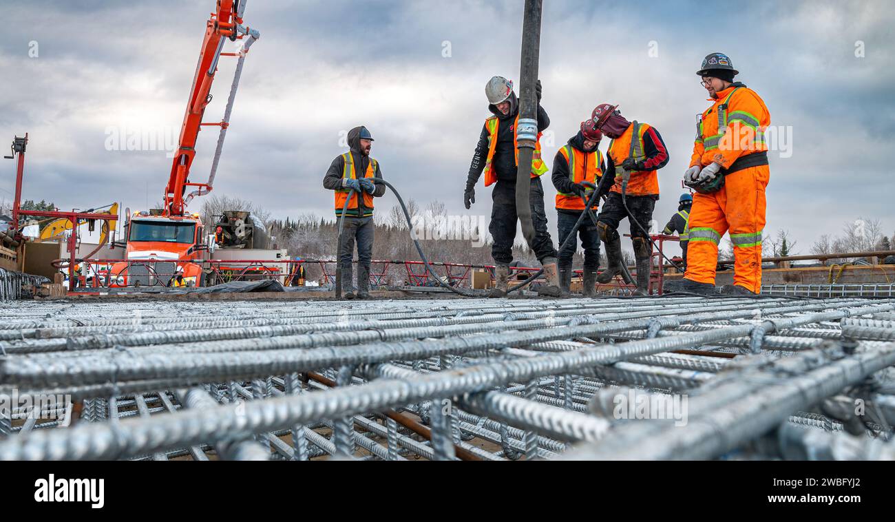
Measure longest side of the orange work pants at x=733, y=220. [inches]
It measures roughly 36.7 inches.
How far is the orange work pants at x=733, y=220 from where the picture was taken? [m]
Around 4.769 meters.
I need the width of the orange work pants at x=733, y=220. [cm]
It's about 56.4 centimeters across.
